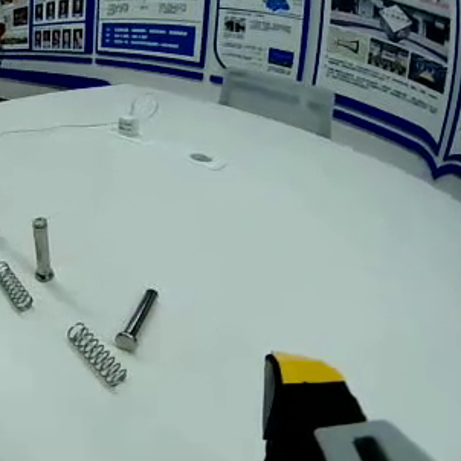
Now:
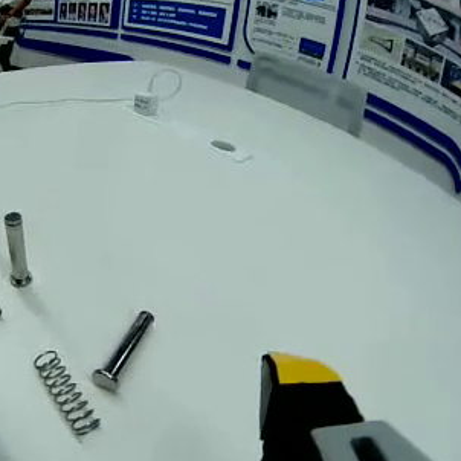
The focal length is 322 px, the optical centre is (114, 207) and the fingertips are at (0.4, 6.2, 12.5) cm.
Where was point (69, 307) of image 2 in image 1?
[88, 292]
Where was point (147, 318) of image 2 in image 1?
[152, 294]
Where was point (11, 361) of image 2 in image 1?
[44, 338]
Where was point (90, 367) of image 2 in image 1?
[112, 333]
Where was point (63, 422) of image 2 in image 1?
[96, 378]
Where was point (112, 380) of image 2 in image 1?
[132, 340]
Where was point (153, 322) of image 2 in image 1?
[157, 297]
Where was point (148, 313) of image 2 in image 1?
[153, 291]
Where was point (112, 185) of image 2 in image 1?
[109, 198]
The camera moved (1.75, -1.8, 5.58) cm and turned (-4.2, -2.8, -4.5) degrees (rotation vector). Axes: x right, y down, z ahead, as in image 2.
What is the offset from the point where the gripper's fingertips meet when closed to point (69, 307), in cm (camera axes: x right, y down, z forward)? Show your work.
In image 1: (88, 292)
Lens distortion: small
With the camera's turn undone = (88, 292) rotated by (4.2, 2.8, 4.5) degrees = (99, 265)
Disparity in y = 265 - 307 = -42 px
Pixels from centre = 265 - 207 = 58 px
Depth = (focal length * move down - pixels from centre * move ahead) / disparity = (322 * (-1.8) - 58 * 5.58) / (-42) = (-579.6 - 323.64) / (-42) = -903.24 / (-42) = 21.5 cm
Right of the camera: about -3.1 cm
Down from the camera: about 7.0 cm
Offset = (right, down, depth) - fingertips = (-3.1, 7.0, 21.5) - (0.4, 6.2, 12.5) = (-3.5, 0.8, 9.0) cm
Between the fingers? no
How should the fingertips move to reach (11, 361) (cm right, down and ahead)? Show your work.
In image 1: (44, 338)
Lens distortion: too large to triangulate
Estimated depth: about 17.2 cm
Right of the camera: about -6.2 cm
Down from the camera: about 9.3 cm
Offset = (right, down, depth) - fingertips = (-6.2, 9.3, 17.2) - (0.4, 6.2, 12.5) = (-6.6, 3.1, 4.7) cm
Between the fingers? no
